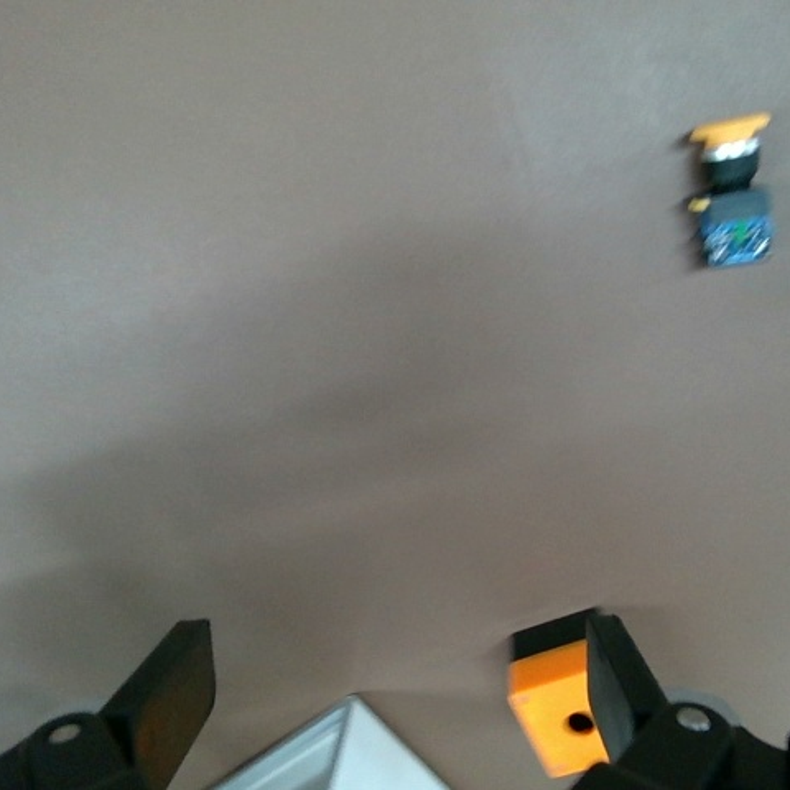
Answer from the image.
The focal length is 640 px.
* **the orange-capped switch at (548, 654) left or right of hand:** right
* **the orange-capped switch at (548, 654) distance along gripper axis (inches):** 10
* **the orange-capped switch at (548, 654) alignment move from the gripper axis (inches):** right 3, down 6
